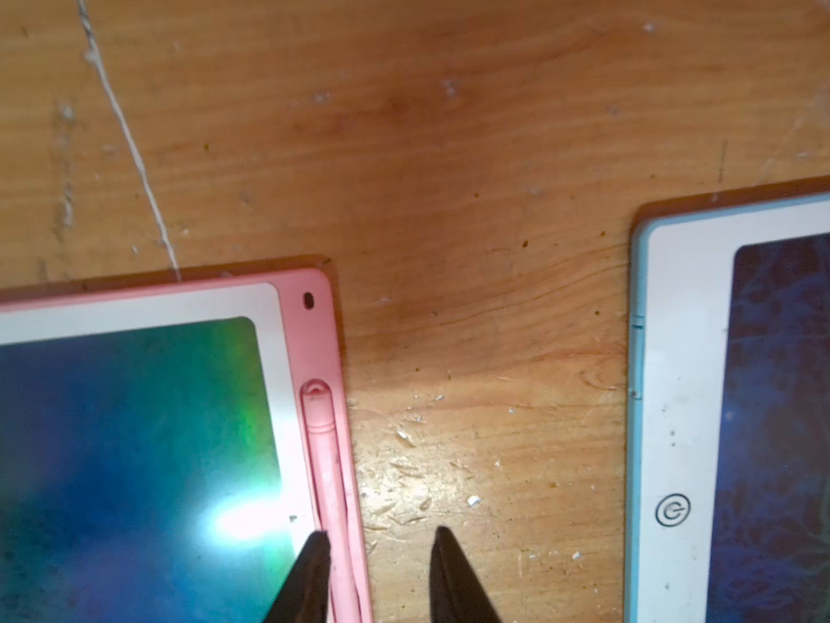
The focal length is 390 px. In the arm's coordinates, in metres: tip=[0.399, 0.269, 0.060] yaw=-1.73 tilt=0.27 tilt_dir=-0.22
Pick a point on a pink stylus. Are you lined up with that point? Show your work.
Pink stylus: pixel (332, 466)
Going straight down, the gripper lands at: (384, 461)
Offset right in the picture: about -0.017 m
Offset up in the picture: about -0.001 m
Picture right, in the arm's axes = (cos(yaw), sin(yaw)) = (cos(-1.73), sin(-1.73)) = (-0.159, -0.987)
Picture up, in the arm's axes = (-sin(yaw), cos(yaw)) = (0.987, -0.159)
Move = offset right * picture right + offset up * picture up = -0.017 * (-0.159, -0.987) + (-0.001) * (0.987, -0.159) = (0.002, 0.017) m
Goal = tip + move = (0.399, 0.269) + (0.002, 0.017) = (0.401, 0.286) m
Length of the move = sqrt(0.002^2 + 0.017^2) = 0.017 m
Lined up (within 0.02 m)? 0.017 < 0.02, so yes
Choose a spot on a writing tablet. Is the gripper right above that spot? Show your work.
Writing tablet: pixel (314, 329)
Going straight down, the gripper lands at: (384, 461)
Offset right in the picture: about -0.021 m
Offset up in the picture: about 0.045 m
Picture right, in the arm's axes = (cos(yaw), sin(yaw)) = (cos(-1.73), sin(-1.73)) = (-0.159, -0.987)
Picture up, in the arm's axes = (-sin(yaw), cos(yaw)) = (0.987, -0.159)
Move = offset right * picture right + offset up * picture up = -0.021 * (-0.159, -0.987) + 0.045 * (0.987, -0.159) = (0.048, 0.014) m
Goal = tip + move = (0.399, 0.269) + (0.048, 0.014) = (0.447, 0.283) m
Length of the move = sqrt(0.048^2 + 0.014^2) = 0.050 m
Lined up (within 0.02 m)? 0.050 >= 0.02, so no
